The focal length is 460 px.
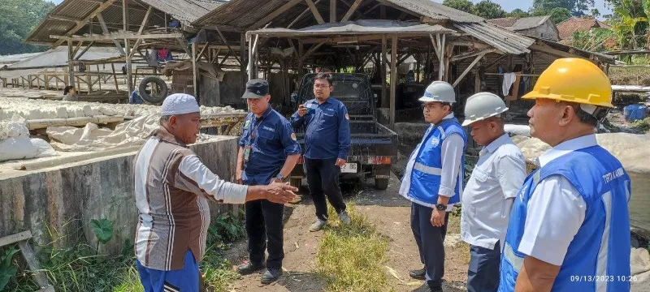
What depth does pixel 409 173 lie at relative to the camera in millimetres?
3682

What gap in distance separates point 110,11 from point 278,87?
18.4ft

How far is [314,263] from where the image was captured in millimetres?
4625

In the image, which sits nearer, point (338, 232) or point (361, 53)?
point (338, 232)

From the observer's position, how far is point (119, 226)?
4.07 m

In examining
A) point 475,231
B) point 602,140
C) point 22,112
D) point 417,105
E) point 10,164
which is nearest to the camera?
point 475,231

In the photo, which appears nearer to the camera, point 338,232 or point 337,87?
point 338,232

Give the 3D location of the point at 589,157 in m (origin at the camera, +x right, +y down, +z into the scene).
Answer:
(0.86, 0.04, 1.50)

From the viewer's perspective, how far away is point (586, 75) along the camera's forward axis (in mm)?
1528

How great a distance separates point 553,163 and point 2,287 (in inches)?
134

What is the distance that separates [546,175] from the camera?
149 cm

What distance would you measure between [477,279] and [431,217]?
637 millimetres

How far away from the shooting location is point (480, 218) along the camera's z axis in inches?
112

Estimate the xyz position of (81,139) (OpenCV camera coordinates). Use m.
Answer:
(-2.81, -0.08, 5.29)

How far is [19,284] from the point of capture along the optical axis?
3.21m

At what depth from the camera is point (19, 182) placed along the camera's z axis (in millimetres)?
3227

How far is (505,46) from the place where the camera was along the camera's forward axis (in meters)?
8.99

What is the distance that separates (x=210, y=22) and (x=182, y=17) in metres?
0.83

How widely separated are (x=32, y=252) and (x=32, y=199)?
1.24 feet

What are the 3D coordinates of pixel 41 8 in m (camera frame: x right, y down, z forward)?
(-45.86, -22.31, 74.06)

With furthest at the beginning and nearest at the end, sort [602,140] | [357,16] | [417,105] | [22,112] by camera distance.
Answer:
[417,105] → [357,16] → [22,112] → [602,140]

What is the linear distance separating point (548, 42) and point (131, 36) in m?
11.1
